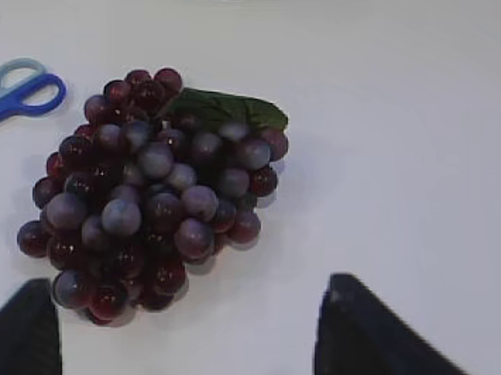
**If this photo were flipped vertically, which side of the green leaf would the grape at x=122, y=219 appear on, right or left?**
Left.

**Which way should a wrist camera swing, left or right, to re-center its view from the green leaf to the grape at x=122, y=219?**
Left.

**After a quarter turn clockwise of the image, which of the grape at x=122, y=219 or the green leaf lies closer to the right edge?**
The green leaf.

